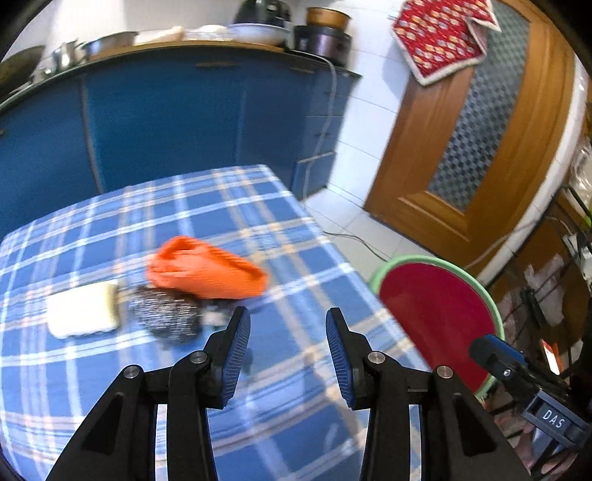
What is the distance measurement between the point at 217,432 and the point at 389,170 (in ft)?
4.191

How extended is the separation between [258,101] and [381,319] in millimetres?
748

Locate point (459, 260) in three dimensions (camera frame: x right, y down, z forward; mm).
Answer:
(958, 101, 1117)

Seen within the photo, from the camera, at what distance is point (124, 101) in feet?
1.136

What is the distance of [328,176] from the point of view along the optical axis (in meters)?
1.452

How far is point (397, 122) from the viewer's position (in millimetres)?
1009

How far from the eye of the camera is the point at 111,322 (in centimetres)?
14.2

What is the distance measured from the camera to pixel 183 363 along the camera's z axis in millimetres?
69

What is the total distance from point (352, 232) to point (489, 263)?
87.1cm

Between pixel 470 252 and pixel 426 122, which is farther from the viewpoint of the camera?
pixel 470 252

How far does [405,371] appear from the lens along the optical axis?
7.0 centimetres

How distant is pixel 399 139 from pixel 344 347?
47.48 inches

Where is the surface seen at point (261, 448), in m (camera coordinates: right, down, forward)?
(-0.023, 0.144, 0.112)

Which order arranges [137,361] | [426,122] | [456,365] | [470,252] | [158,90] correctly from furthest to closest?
[470,252], [426,122], [158,90], [456,365], [137,361]

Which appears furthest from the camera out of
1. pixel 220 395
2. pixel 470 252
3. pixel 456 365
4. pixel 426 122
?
pixel 470 252

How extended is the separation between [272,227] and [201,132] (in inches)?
19.24

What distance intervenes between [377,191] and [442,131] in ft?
1.706

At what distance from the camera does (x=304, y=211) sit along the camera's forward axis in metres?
0.320

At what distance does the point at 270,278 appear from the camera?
22.6 centimetres

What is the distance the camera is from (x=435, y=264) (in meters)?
0.332

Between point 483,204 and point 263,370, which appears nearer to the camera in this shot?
point 263,370

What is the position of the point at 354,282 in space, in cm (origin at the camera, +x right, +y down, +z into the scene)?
(6.2, 4.4, 23.9)
